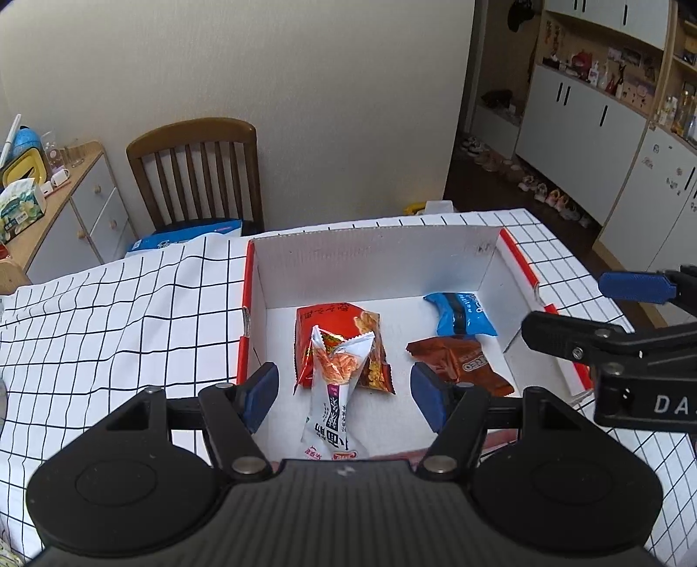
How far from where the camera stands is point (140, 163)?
84.0 centimetres

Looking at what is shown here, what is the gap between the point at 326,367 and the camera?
255 mm

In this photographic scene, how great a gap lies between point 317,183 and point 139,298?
2.932ft

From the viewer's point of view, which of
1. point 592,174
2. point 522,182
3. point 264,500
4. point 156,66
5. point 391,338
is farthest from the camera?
point 522,182

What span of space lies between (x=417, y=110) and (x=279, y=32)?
56.4 centimetres

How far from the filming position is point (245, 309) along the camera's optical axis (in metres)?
0.253

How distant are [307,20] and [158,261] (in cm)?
81.6

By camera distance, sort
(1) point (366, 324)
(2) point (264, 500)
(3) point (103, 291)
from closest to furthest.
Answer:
1. (2) point (264, 500)
2. (1) point (366, 324)
3. (3) point (103, 291)

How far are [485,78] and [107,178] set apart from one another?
2.933 metres

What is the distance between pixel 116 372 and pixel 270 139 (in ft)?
2.957

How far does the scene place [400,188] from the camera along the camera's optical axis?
1.282 meters

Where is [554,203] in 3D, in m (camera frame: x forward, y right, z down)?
(1.944, 1.517, -0.628)

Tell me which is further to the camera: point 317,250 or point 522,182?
point 522,182

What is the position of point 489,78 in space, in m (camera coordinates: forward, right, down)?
(2.231, 1.289, -1.879)

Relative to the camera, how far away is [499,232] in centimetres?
33.6

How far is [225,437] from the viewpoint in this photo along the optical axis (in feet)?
0.227

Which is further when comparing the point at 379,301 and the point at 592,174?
the point at 592,174

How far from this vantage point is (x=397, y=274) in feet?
1.208

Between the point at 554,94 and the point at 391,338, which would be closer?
the point at 391,338

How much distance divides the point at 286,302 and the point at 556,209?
232.5 centimetres

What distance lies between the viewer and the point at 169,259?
1.395 ft

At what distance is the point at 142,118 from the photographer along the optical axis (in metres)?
0.764

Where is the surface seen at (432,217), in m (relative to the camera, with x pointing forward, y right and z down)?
(0.518, 0.146, -0.121)
